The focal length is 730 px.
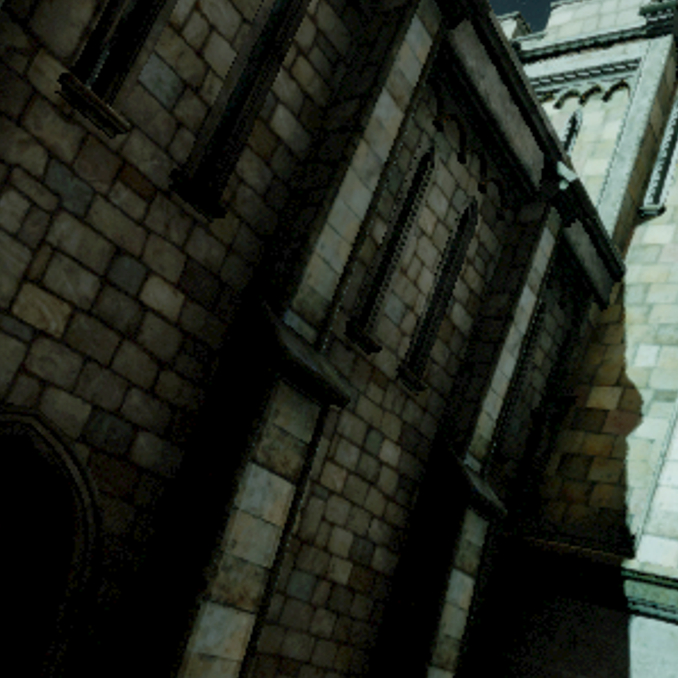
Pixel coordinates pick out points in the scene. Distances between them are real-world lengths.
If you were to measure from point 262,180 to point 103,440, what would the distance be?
2775 millimetres

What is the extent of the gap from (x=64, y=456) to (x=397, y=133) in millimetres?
4425

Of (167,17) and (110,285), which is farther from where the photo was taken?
(167,17)

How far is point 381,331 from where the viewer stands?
8.42 metres

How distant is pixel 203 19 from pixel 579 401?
291 inches

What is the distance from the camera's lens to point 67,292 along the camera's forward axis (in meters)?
5.95

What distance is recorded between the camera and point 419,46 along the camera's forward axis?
813 cm

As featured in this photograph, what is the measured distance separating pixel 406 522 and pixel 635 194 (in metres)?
7.80

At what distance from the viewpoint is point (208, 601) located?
5.60 metres

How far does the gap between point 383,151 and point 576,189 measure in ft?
11.5

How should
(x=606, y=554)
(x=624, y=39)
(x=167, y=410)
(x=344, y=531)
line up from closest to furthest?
(x=167, y=410) → (x=344, y=531) → (x=606, y=554) → (x=624, y=39)

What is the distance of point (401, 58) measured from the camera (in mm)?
7928

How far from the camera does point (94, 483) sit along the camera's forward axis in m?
5.84

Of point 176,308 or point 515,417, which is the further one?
point 515,417

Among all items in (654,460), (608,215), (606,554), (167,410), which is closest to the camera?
(167,410)

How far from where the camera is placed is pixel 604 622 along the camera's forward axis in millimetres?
8795

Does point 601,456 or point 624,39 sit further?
point 624,39

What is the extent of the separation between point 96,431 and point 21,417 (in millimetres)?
537

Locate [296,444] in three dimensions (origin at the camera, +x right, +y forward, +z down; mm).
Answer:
(-343, 6449, 940)

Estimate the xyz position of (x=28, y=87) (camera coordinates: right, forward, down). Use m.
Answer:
(-2.00, 5.92, -1.59)

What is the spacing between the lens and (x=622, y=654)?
842cm

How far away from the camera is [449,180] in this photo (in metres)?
9.28

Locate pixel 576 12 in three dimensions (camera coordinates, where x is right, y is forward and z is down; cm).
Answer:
(512, 1634, -673)
